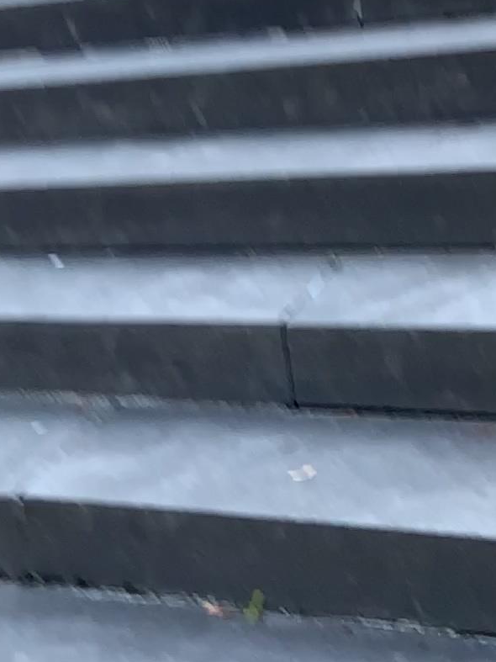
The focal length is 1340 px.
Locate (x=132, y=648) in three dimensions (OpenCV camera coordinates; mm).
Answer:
(-155, 419, 1834)

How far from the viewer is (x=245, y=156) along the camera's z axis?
2531mm

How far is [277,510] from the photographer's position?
1870 millimetres

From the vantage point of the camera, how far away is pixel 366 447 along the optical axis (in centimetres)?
198

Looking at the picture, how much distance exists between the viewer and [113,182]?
2.58 metres

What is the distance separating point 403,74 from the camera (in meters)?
2.59

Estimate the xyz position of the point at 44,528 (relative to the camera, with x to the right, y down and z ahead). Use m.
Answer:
(-0.30, 0.29, 2.03)

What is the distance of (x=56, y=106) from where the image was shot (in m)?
2.84

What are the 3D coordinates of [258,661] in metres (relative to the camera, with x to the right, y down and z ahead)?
(0.01, 0.42, 1.78)

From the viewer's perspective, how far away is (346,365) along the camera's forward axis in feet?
6.91

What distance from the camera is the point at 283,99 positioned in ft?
8.65

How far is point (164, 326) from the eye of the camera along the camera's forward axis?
7.33 ft
